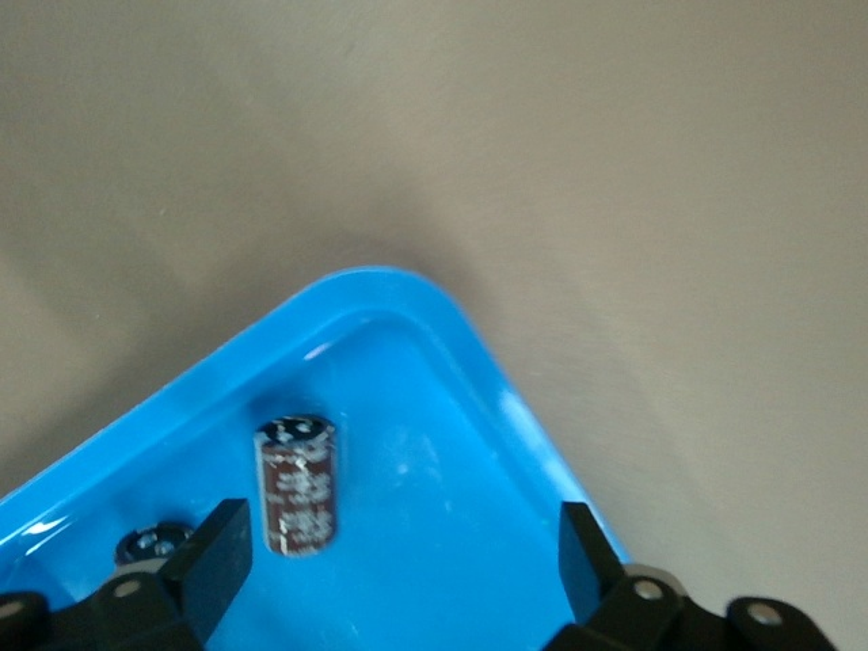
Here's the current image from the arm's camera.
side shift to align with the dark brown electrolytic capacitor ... left by 4.1 centimeters
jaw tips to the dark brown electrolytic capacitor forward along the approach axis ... 2.9 centimeters
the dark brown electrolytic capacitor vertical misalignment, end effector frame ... up by 0.3 centimeters
